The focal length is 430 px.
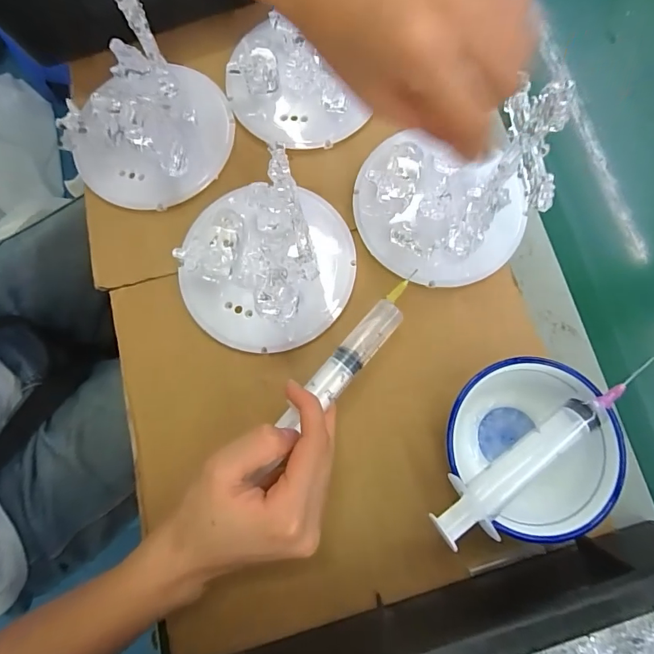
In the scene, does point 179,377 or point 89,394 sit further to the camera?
point 89,394

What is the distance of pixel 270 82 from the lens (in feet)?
1.11

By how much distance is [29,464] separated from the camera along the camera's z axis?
1.350 feet

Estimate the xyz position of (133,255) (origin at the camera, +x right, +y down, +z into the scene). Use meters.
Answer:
(-0.150, -0.059, 0.336)

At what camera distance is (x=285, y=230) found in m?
0.32

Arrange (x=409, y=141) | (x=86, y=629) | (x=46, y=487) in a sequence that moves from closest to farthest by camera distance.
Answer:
1. (x=86, y=629)
2. (x=409, y=141)
3. (x=46, y=487)

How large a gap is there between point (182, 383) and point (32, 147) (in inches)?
44.90

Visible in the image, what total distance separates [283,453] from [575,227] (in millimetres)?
1041

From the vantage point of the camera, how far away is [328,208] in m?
0.32

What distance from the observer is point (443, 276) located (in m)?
0.31

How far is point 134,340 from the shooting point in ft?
1.09

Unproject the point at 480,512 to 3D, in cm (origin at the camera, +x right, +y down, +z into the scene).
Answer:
(8.2, 9.7, 23.2)

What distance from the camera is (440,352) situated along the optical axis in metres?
0.30

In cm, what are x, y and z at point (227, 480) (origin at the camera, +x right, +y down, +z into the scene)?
(-5.0, 7.7, 22.9)

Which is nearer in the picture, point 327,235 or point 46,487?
point 327,235

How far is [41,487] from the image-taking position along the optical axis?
403 mm

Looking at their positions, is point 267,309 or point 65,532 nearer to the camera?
point 267,309

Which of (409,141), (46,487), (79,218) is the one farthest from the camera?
(79,218)

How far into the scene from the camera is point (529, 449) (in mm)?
242

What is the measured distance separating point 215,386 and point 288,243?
0.12 m

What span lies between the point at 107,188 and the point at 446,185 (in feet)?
0.88

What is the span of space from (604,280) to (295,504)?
1.06 m

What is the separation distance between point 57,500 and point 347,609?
0.28 meters
